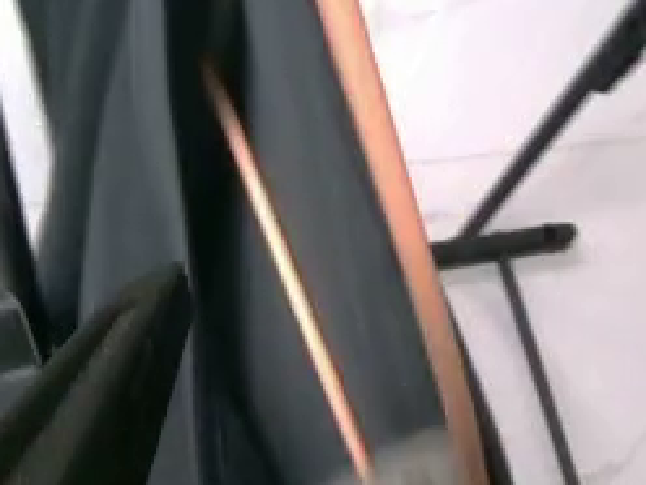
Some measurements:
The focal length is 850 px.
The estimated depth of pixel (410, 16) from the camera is 1.43 metres.
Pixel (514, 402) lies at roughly 1.18 metres from the camera.
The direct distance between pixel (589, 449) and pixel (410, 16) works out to 0.76 metres.
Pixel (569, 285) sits 1.28 metres from the camera.
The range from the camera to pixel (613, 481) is 1.16 metres.
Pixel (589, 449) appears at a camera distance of 1.18 metres.
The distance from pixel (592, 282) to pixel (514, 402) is 0.25 metres.
